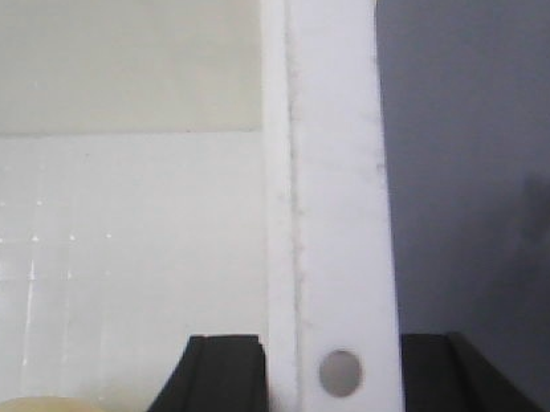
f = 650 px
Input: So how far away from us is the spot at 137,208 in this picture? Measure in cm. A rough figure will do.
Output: 31 cm
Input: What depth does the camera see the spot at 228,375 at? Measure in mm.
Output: 97 mm
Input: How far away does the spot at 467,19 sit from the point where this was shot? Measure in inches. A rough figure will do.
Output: 54 in
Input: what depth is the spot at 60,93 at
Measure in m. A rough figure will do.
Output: 0.29 m
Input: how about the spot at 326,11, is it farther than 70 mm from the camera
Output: yes
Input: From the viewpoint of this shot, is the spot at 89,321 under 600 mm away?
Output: yes
